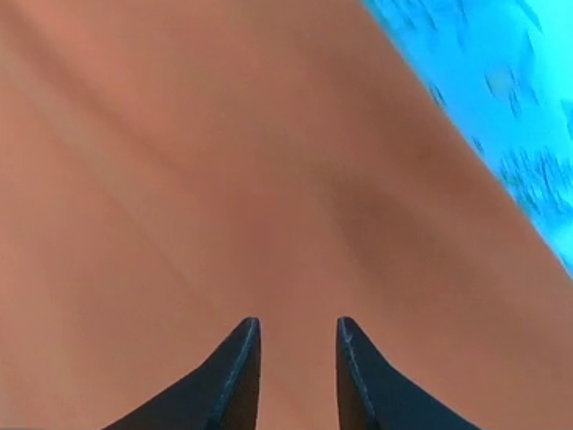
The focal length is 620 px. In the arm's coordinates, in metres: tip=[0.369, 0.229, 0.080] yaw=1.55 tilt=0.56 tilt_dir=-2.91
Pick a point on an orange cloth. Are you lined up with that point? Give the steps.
Orange cloth: pixel (111, 125)
Spot straight below the gripper: (328, 244)
Error right in the picture ≈ -0.075 m
Error up in the picture ≈ 0.038 m
Picture right, in the arm's axes = (cos(yaw), sin(yaw)) = (cos(1.55), sin(1.55)) = (0.021, 1.000)
Picture up, in the arm's axes = (-sin(yaw), cos(yaw)) = (-1.000, 0.021)
Move = error right × picture right + error up × picture up = -0.075 × (0.021, 1.000) + 0.038 × (-1.000, 0.021) = (-0.040, -0.074) m
New position = tip + move = (0.369, 0.229) + (-0.040, -0.074) = (0.329, 0.155) m
Length of the move = √((-0.040)² + (-0.074)²) = 0.084 m
Lined up (within 0.02 m)? 0.084 ≥ 0.02, so no
